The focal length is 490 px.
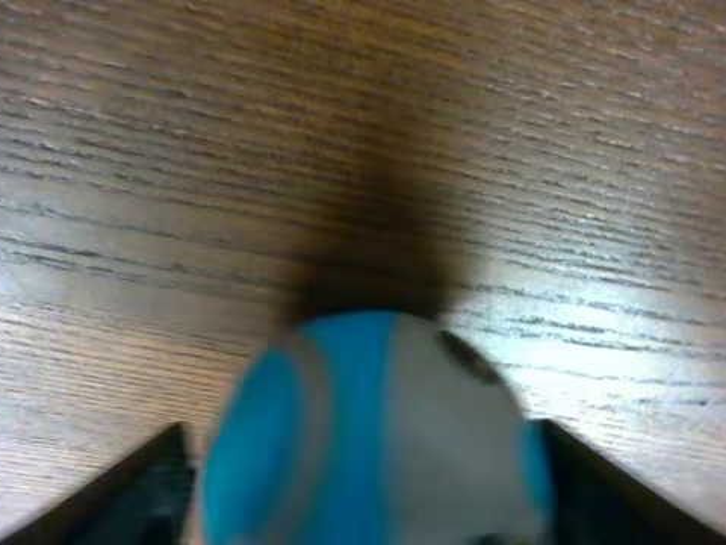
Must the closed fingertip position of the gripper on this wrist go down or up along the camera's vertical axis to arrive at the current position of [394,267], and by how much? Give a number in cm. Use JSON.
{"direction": "up", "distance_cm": 3.5}

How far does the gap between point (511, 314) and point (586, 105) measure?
1.82 inches

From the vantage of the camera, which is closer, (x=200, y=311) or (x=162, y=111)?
(x=162, y=111)

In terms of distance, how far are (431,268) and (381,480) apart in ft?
0.16

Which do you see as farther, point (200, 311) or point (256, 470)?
point (200, 311)

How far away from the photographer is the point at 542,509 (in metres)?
0.07

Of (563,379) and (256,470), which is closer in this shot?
(256,470)

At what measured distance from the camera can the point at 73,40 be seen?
0.259ft

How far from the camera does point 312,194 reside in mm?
94

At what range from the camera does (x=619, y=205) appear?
0.10 m

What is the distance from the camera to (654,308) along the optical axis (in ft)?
0.37

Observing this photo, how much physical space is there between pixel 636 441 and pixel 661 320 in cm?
4.4

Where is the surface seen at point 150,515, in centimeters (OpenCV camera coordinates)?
(-3.5, 4.0, 8.1)

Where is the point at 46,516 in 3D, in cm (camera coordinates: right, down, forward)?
(-3.9, 3.0, 6.1)

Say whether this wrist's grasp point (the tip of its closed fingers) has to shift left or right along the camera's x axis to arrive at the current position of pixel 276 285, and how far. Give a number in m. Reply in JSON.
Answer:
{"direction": "left", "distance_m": 0.018}

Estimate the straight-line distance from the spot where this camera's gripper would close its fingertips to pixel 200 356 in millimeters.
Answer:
45

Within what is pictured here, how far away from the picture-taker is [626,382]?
0.407 feet

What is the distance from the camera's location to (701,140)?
91 mm

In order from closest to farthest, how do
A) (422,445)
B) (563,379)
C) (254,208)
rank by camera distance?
(422,445) < (254,208) < (563,379)

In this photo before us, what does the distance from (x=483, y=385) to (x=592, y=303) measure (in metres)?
0.04

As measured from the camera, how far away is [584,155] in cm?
9.2

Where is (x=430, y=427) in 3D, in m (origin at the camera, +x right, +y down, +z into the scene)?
(0.010, 0.023, 0.072)

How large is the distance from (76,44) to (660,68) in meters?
0.10

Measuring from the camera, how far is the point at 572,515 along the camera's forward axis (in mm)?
80

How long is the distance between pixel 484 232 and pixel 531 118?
2.3 cm

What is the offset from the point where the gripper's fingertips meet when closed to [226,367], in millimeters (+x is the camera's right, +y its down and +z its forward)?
(-32, -12, 21)

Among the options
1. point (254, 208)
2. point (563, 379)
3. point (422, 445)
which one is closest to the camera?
point (422, 445)
